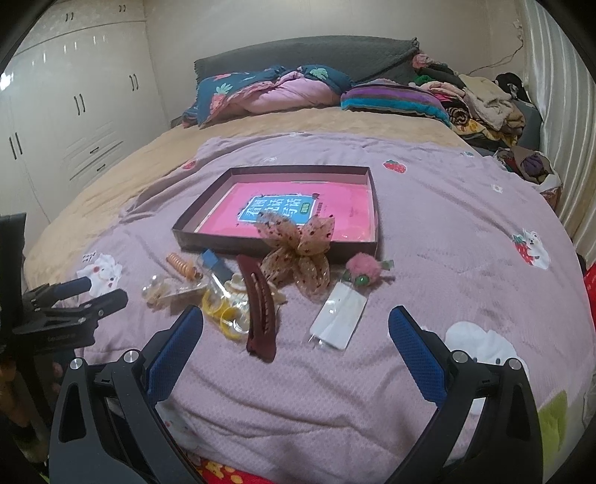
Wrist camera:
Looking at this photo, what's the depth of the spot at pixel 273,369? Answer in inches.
~7.8 inches
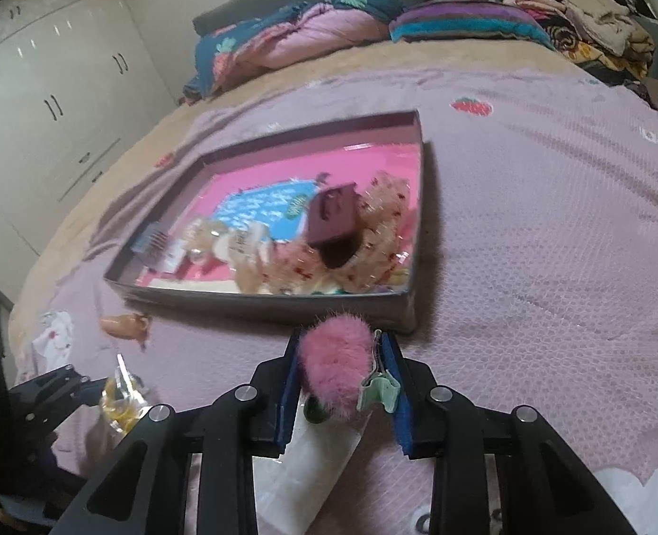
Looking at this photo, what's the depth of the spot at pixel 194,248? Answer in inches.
~9.4 inches
